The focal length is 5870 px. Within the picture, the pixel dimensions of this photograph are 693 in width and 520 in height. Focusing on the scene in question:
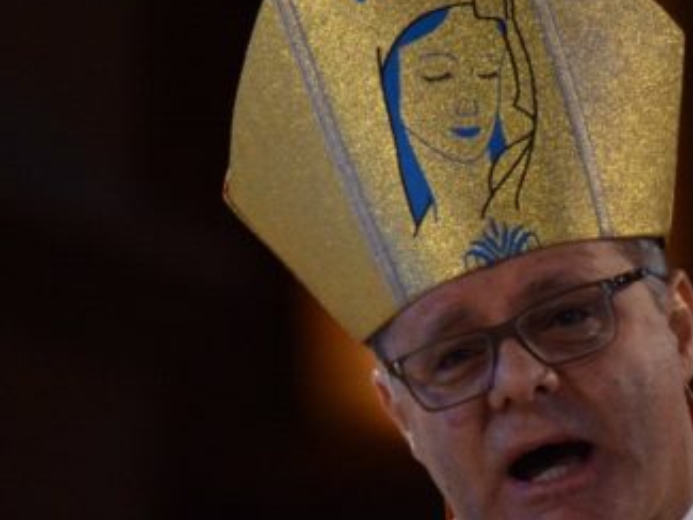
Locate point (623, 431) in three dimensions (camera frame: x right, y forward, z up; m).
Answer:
(0.22, 4.66, -0.14)

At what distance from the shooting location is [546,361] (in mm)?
4614

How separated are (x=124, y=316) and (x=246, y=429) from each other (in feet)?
7.13

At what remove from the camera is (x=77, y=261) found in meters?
12.0

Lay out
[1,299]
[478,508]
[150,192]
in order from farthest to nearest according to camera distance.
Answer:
[150,192] → [1,299] → [478,508]

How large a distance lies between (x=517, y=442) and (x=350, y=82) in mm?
586

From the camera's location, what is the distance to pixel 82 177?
1202cm

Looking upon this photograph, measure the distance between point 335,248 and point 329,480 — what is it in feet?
31.4

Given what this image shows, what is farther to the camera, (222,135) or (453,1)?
(222,135)

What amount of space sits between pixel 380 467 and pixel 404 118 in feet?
31.8

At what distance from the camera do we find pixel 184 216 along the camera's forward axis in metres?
14.0

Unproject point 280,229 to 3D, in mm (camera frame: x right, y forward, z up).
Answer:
(-59, 5269, 28)

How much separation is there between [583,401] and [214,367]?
9.52 meters

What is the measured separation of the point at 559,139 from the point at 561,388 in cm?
48

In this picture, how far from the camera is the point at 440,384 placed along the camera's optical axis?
15.4 feet

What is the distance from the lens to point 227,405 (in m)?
14.5

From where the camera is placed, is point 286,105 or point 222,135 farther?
point 222,135

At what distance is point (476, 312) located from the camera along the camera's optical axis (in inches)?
187

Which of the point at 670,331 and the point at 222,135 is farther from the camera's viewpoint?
the point at 222,135

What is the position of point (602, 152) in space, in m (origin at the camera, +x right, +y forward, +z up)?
(0.22, 5.05, 0.09)

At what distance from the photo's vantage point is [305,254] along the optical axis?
518 centimetres

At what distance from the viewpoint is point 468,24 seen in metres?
5.11

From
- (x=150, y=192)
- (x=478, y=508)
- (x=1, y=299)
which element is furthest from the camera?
(x=150, y=192)
